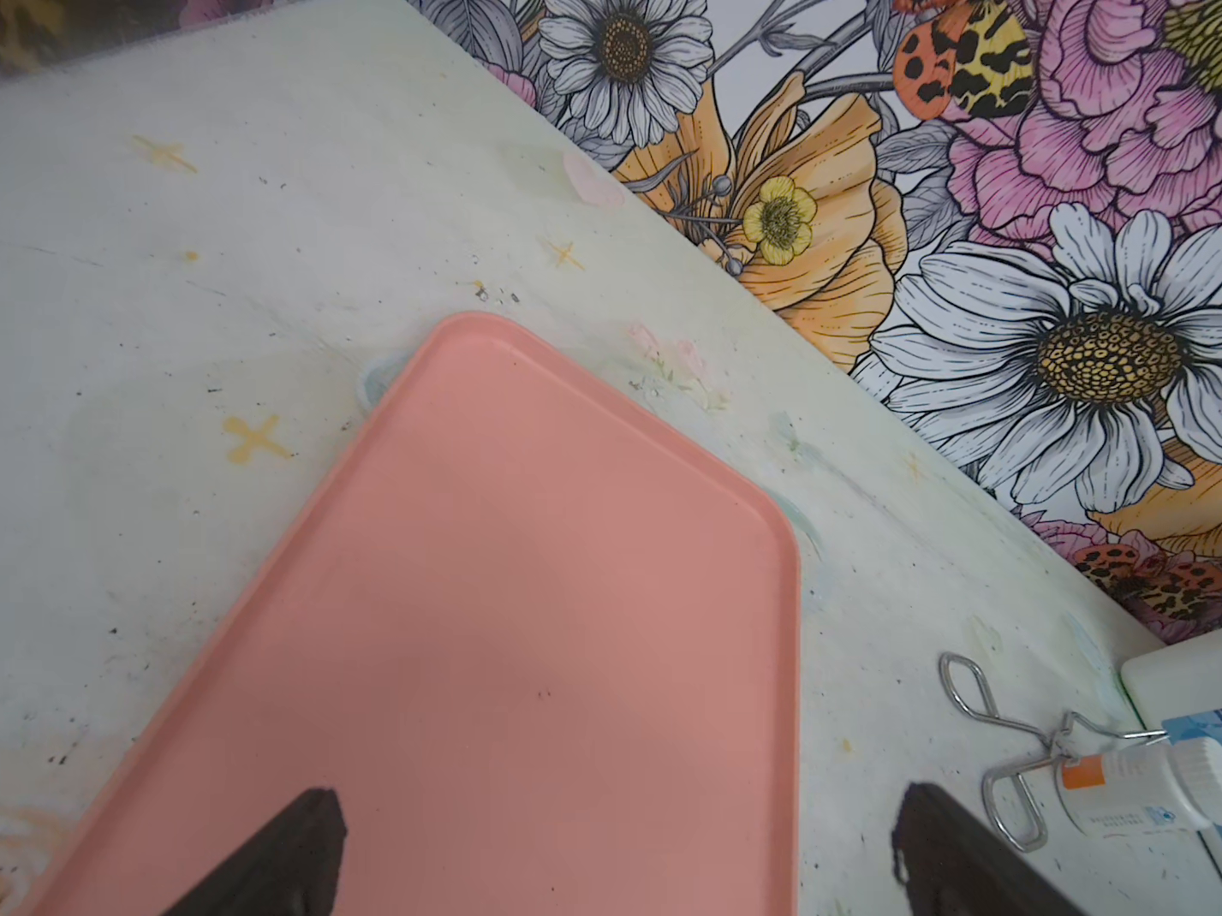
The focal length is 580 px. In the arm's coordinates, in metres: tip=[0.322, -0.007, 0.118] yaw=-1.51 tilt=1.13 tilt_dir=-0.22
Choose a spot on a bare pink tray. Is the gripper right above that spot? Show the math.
Bare pink tray: pixel (533, 577)
Where the gripper would land: (434, 860)
Offset right in the image: about 0.025 m
Offset up in the image: about 0.100 m
Image right, in the arm's axes = (cos(yaw), sin(yaw)) = (cos(-1.51), sin(-1.51)) = (0.061, -0.998)
Image up, in the arm's axes = (-sin(yaw), cos(yaw)) = (0.998, 0.061)
Move = offset right * image right + offset up * image up = 0.025 * (0.061, -0.998) + 0.100 * (0.998, 0.061) = (0.101, -0.019) m
Goal = tip + move = (0.322, -0.007) + (0.101, -0.019) = (0.423, -0.026) m
Length of the move = sqrt(0.101^2 + (-0.019)^2) = 0.103 m
Lined up (within 0.02 m)? 0.103 >= 0.02, so no
